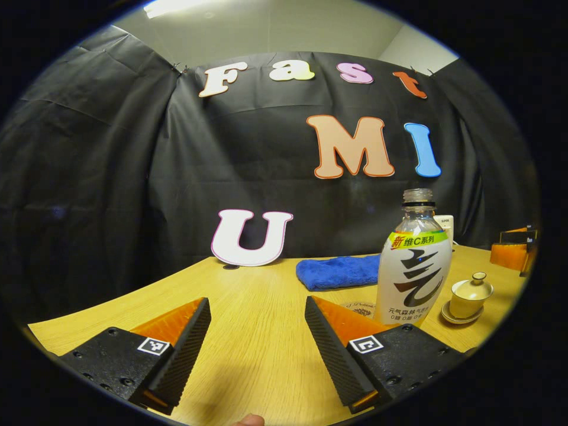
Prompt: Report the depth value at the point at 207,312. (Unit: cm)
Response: About 12.0 cm from the camera.

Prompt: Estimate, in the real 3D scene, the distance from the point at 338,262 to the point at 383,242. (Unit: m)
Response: I get 0.356 m.

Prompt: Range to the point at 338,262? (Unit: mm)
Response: The camera is 500 mm from the point at 338,262.

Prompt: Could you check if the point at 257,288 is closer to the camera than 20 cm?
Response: no

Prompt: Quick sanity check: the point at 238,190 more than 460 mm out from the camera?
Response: yes

